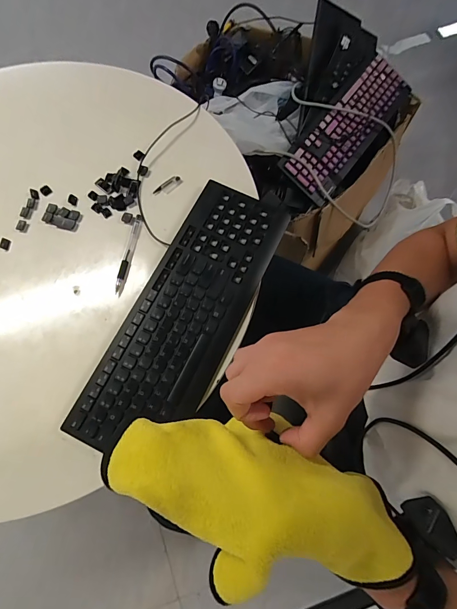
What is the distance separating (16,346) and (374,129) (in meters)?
0.926

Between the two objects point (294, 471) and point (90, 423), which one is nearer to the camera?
point (294, 471)

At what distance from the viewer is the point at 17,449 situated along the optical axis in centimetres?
43.6

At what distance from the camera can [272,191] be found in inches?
33.16

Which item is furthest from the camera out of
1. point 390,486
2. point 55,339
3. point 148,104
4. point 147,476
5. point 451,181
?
point 451,181

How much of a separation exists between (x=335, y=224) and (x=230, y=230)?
48.8 cm

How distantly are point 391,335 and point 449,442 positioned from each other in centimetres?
11.3

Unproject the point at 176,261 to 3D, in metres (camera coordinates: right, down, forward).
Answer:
(-0.077, -0.063, 0.501)

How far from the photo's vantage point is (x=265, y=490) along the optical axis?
0.783 ft

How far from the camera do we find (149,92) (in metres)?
0.664

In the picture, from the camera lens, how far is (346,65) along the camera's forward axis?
90.7cm

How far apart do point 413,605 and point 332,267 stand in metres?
0.981

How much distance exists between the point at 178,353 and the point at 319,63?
90.5 centimetres

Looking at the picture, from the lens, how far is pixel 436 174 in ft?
5.319

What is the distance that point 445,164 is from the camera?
1603 millimetres

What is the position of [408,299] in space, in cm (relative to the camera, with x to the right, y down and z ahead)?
(18.5, -0.5, 34.9)

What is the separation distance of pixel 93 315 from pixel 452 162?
5.910ft

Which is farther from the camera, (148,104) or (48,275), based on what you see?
(148,104)

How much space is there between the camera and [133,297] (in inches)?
19.77

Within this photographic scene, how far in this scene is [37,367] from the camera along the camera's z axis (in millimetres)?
473

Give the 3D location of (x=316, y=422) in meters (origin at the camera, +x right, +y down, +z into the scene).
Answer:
(0.074, 0.099, 0.284)

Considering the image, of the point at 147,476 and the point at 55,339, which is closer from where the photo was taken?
the point at 147,476

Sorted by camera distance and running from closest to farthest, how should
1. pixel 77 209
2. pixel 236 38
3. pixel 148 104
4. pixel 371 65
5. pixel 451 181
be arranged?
1. pixel 77 209
2. pixel 148 104
3. pixel 371 65
4. pixel 236 38
5. pixel 451 181
